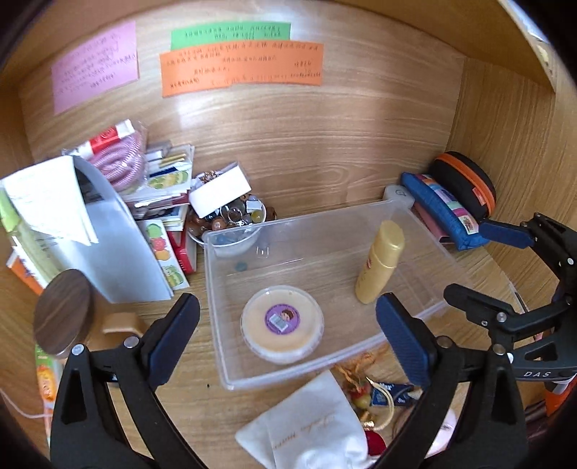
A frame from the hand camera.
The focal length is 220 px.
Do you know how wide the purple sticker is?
2.8 cm
